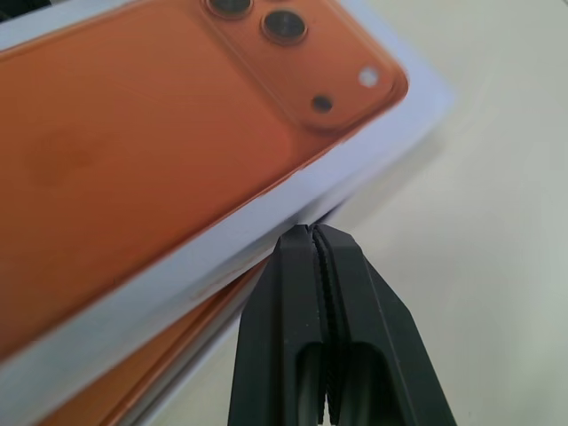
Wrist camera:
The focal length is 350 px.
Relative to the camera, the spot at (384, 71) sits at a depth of 0.112 metres.
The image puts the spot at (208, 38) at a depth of 0.109 metres.
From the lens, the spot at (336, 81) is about 0.108 metres away.
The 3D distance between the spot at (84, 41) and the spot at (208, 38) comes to 0.036 metres.
